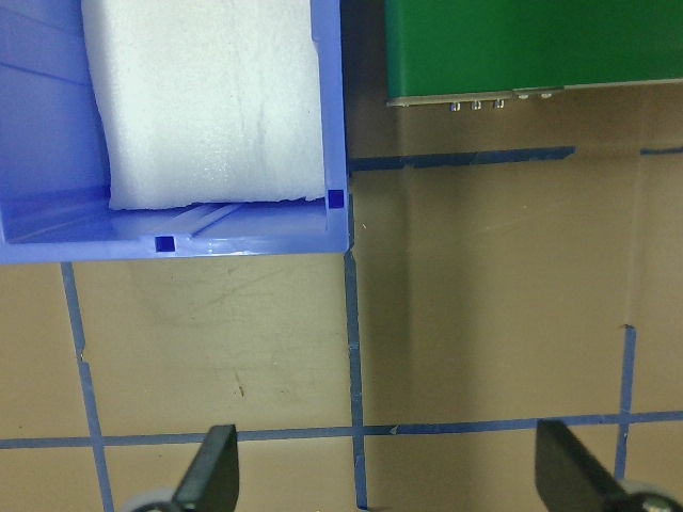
> How far from the camera would you say the blue bin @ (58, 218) is? I need it in meters. Tell me briefly.
About 0.320 m.
> Tell me whether the blue bin sits left of the fingers. True or false?
true
> How much higher or lower than the tool line is the blue bin, as seen by the wrist camera? I need it in meters. Answer in a sentence.
Shift 0.065 m up to line up.
